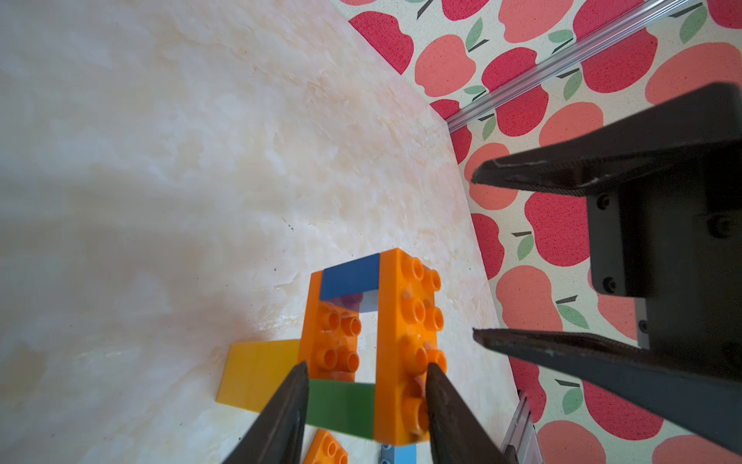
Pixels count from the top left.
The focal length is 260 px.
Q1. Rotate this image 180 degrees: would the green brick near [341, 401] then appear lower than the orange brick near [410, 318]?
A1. No

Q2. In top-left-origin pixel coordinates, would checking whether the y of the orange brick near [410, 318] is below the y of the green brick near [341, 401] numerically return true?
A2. Yes

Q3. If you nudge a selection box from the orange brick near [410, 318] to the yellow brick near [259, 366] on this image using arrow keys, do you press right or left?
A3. Left

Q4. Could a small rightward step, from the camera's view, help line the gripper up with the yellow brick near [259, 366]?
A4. No

